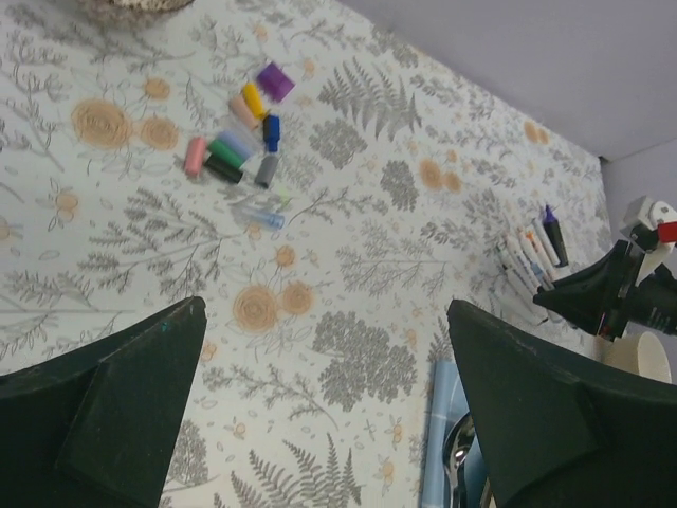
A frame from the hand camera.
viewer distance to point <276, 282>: 14.2 in
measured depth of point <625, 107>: 27.0 in
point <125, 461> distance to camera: 3.7 in
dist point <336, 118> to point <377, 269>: 6.5 in
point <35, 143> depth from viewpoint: 10.9 in
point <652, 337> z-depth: 25.5 in
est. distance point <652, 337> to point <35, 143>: 32.4 in
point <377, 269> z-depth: 16.9 in
